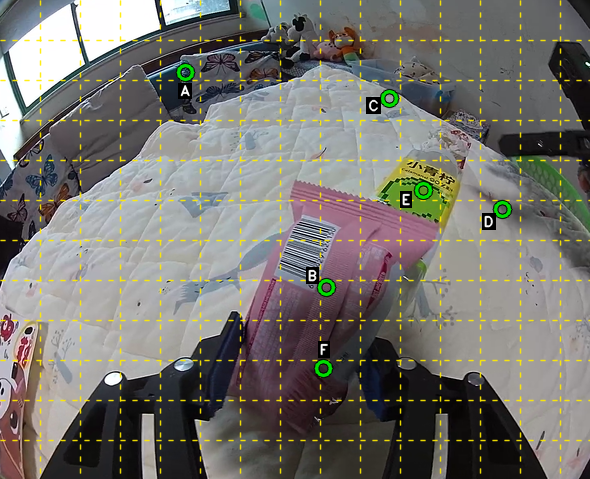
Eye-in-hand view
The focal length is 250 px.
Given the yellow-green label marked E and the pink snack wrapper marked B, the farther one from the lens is the yellow-green label.
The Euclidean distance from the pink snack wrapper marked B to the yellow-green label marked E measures 0.102 metres.
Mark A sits 1.026 metres from the camera.
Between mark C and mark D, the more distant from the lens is mark C.
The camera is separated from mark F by 0.088 metres.
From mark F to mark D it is 0.249 metres.
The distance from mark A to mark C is 1.202 metres.
